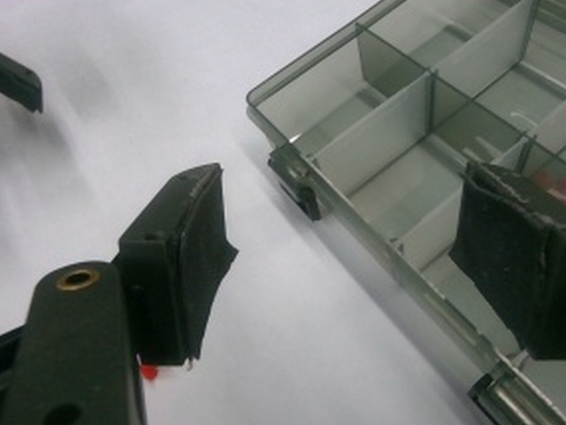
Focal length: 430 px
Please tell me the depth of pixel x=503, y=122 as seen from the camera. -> 152 millimeters.
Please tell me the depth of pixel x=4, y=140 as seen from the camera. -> 291 millimeters.
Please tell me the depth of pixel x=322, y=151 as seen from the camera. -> 166 millimeters.
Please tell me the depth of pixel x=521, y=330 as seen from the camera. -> 79 millimeters.
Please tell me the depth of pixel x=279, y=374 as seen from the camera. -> 173 millimeters.
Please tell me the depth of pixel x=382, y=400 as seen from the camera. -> 159 millimeters.
